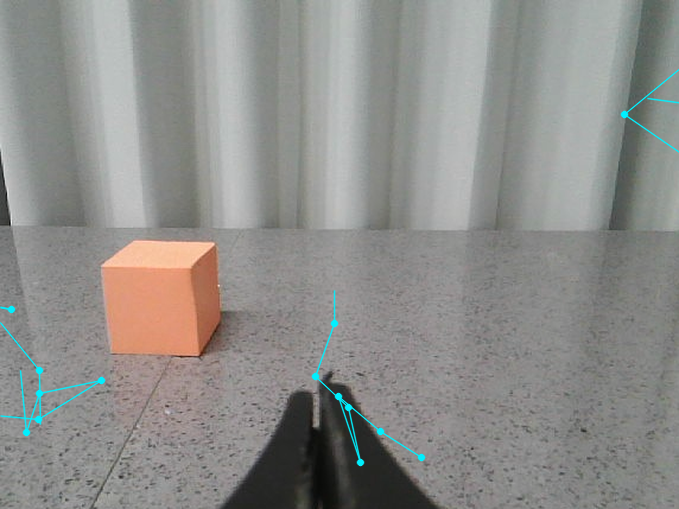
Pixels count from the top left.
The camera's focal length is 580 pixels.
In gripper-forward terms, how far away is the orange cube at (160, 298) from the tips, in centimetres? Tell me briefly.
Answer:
The approach depth from the fingertips to the orange cube at (160, 298) is about 25.0 cm.
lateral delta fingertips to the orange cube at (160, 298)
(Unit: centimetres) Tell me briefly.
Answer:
Measured left/right from the fingertips, the orange cube at (160, 298) sits 10.1 cm to the left.
